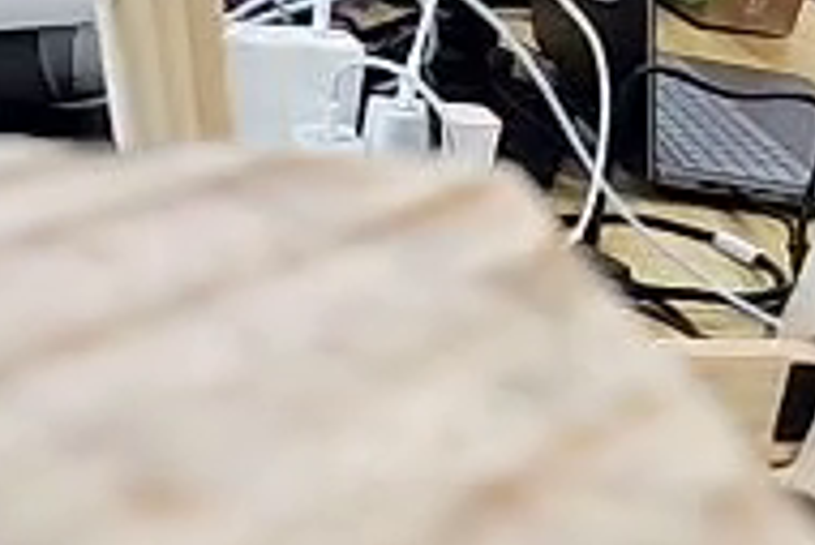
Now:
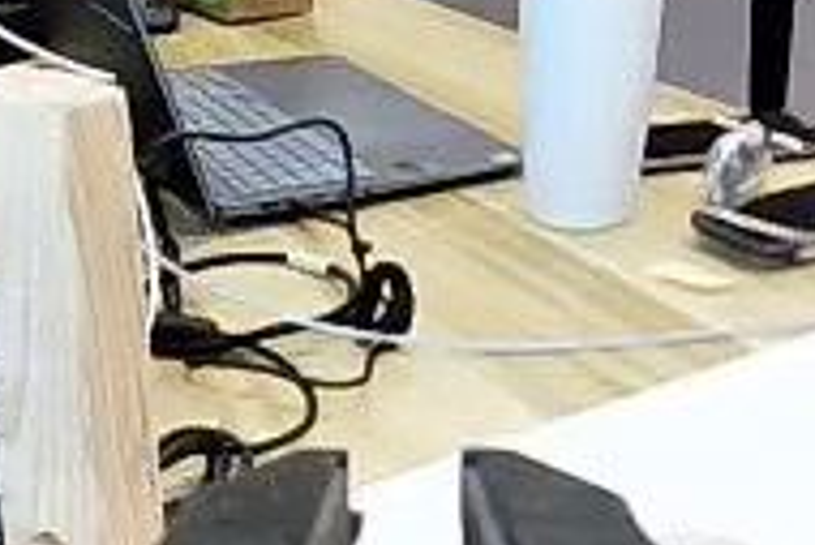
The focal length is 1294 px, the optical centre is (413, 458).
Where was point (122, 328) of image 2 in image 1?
moved
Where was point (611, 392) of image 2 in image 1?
out of view
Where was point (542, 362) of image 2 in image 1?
out of view
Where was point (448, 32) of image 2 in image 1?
out of view
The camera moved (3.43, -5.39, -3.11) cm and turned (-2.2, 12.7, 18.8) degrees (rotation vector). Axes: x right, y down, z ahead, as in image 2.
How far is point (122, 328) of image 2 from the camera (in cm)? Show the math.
Match in image 1: it moved, so can't triangulate
Estimated depth ≈ 23.2 cm
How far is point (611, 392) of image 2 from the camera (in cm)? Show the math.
Match in image 1: out of view, so can't triangulate
Estimated depth ≈ 64.4 cm
